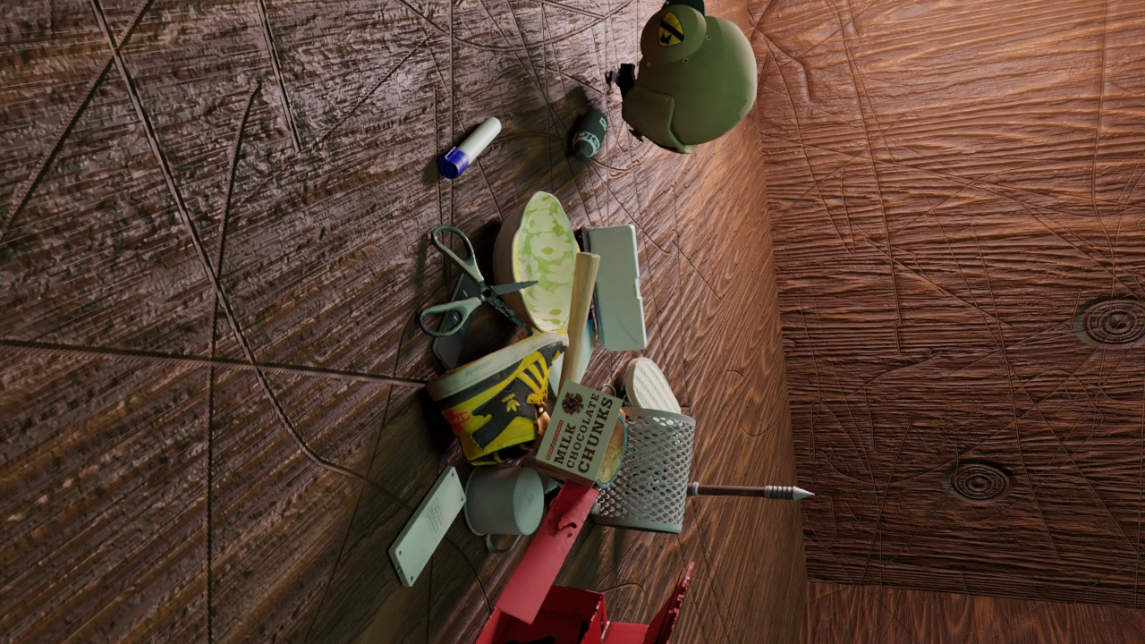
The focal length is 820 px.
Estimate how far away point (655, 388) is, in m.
1.519
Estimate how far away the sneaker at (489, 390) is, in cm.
96.4
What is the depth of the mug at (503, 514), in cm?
98.8
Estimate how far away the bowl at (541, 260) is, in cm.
108.6
